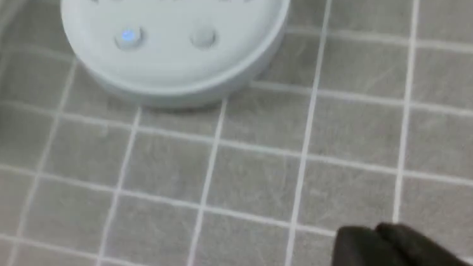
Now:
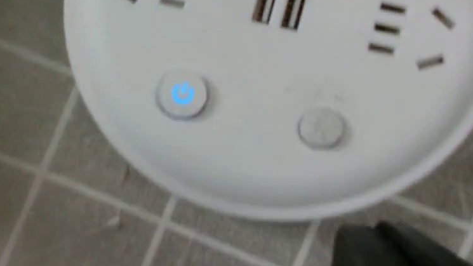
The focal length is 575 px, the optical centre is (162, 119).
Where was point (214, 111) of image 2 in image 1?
[146, 40]
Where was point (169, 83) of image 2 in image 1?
[120, 31]
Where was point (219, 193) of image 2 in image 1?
[156, 82]
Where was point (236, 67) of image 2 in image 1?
[154, 18]
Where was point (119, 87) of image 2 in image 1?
[94, 41]
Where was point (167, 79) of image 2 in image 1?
[119, 29]
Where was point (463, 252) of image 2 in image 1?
[309, 107]
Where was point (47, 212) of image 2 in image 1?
[64, 136]
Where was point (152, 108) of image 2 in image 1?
[113, 46]
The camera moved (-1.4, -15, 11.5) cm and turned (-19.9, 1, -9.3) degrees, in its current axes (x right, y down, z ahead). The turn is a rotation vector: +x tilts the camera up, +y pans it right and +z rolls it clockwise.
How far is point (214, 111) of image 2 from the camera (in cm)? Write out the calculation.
In image 1: (146, 40)
Lens distortion: small
Without the rotation = (146, 40) rotated by (19.9, -1, 9.3) degrees = (166, -185)
Parallax in y = -185 - 111 = -296 px
Pixels from centre = -185 - 119 = -304 px
Depth = (focal length * move down - pixels from centre * move ahead) / parallax = (575 * (-15) - (-304) * 11.5) / (-296) = (-8625 - (-3496)) / (-296) = -5129 / (-296) = 17.3 cm
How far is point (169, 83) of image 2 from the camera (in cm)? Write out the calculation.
In image 1: (120, 31)
Lens distortion: small
Without the rotation = (120, 31) rotated by (19.9, -1, 9.3) degrees = (138, -202)
Parallax in y = -202 - 83 = -285 px
Pixels from centre = -202 - 119 = -321 px
Depth = (focal length * move down - pixels from centre * move ahead) / parallax = (575 * (-15) - (-321) * 11.5) / (-285) = (-8625 - (-3691.5)) / (-285) = -4933.5 / (-285) = 17.3 cm
